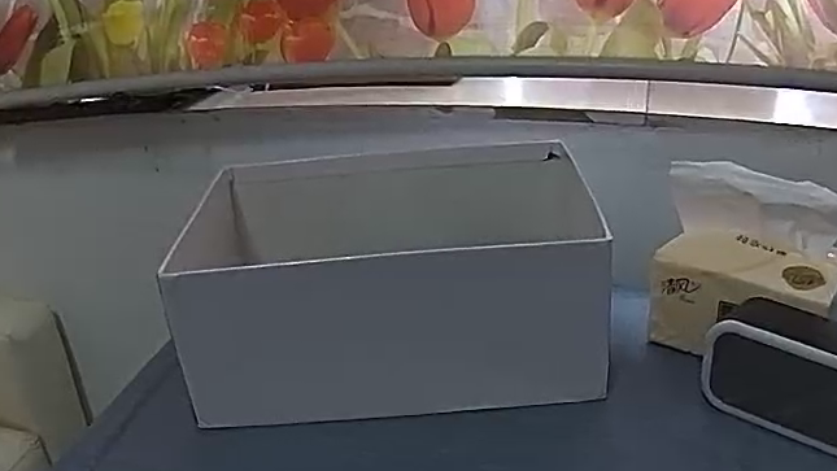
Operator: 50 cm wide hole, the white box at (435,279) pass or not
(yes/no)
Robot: yes
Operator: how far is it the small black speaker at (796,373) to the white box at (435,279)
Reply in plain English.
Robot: Approximately 22.9 cm.
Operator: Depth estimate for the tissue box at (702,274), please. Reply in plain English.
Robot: Roughly 54.1 cm from the viewpoint.
